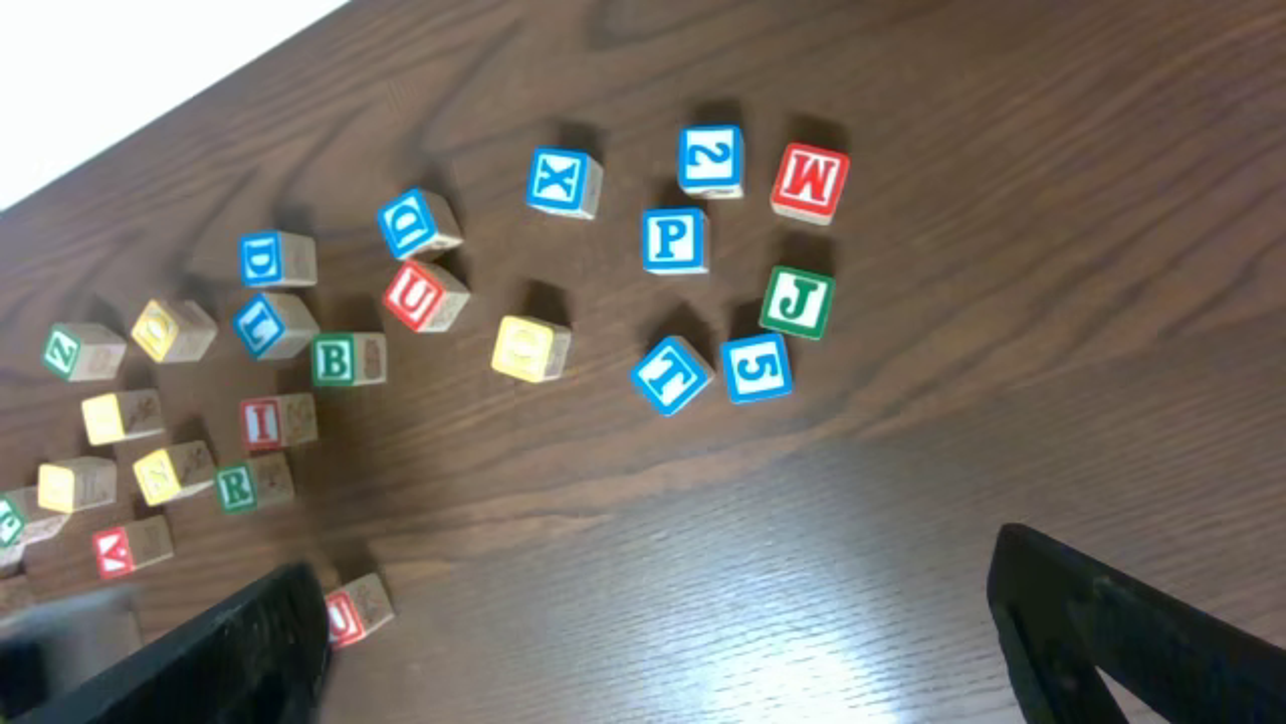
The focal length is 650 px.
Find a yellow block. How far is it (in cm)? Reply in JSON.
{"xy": [525, 340], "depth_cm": 34.9}
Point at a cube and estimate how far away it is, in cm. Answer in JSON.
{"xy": [565, 184], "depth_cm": 33.9}
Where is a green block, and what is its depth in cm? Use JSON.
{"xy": [800, 290], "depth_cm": 31.3}
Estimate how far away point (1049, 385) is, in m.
0.31
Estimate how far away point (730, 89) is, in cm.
34.6
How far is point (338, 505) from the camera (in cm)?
42.0
